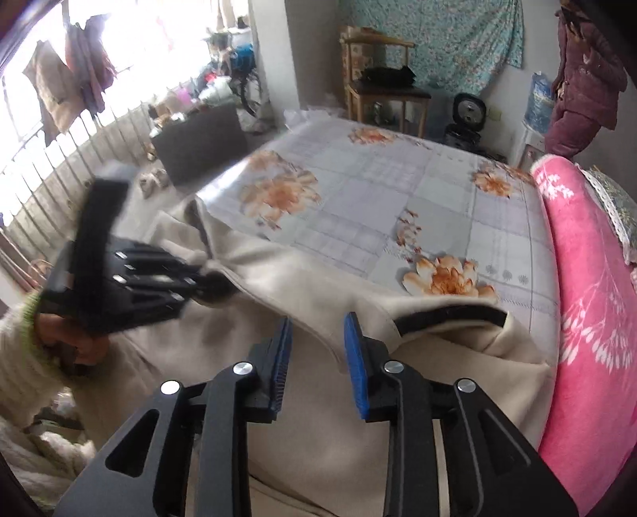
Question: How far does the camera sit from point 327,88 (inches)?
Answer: 59.0 in

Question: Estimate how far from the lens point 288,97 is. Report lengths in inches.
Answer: 56.1 in

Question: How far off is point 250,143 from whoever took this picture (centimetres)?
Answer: 156.3 cm

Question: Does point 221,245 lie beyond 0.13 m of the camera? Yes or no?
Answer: Yes

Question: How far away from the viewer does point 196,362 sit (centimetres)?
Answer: 19.6 cm

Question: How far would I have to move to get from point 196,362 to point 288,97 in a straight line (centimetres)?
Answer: 175.9 cm

